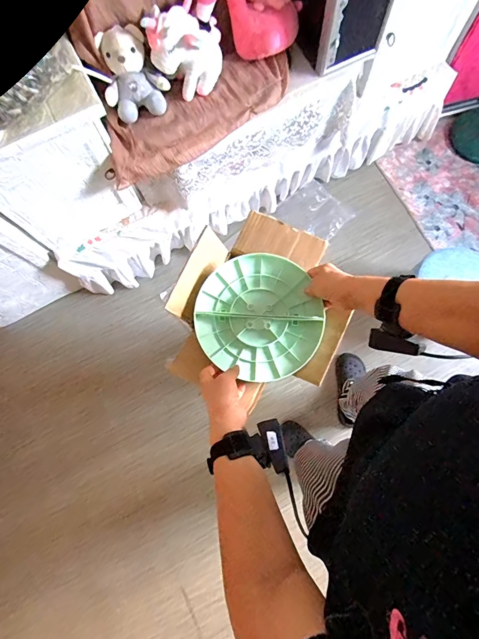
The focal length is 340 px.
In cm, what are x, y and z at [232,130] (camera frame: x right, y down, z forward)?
(-1.9, -53.9, 96.2)

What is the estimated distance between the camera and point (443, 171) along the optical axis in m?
1.538

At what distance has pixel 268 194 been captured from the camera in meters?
1.363

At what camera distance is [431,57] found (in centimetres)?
120.2

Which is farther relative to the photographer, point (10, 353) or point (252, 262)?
point (10, 353)

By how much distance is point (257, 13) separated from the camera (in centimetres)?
85.9

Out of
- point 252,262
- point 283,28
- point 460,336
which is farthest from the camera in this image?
point 283,28

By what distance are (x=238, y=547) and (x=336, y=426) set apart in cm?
102.0

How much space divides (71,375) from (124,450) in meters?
0.397

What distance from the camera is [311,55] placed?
0.978 meters

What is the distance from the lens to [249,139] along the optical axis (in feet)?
3.318

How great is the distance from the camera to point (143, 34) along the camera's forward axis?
83.1 centimetres

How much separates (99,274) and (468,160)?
5.674ft

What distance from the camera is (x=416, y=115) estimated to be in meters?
1.394

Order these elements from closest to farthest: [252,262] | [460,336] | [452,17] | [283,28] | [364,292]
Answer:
[460,336]
[364,292]
[252,262]
[283,28]
[452,17]

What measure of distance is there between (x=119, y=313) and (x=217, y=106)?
906 millimetres

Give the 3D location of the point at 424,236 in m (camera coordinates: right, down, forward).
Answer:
(0.803, -0.360, 1.464)

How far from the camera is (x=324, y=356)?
1.947ft

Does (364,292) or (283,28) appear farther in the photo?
(283,28)

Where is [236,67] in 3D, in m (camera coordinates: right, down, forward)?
(-0.009, -0.711, 0.955)

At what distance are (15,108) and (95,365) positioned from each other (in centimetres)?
103.4

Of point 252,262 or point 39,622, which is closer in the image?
point 252,262

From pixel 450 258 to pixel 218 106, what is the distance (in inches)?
35.32
